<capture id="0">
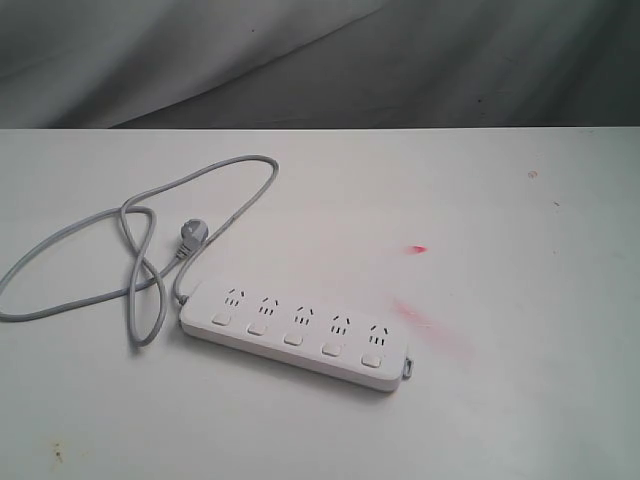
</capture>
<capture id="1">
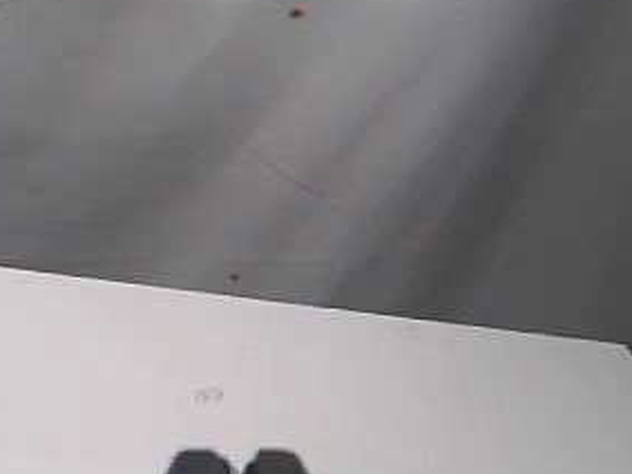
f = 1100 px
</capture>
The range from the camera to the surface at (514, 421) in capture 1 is sixty-two centimetres.
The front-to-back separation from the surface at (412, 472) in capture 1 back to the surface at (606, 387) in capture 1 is thirteen centimetres.
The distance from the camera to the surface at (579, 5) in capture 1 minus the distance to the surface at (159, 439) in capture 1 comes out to forty-three centimetres.
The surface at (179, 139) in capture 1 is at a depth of ninety-six centimetres.
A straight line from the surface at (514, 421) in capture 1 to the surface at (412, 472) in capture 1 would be nine centimetres long.
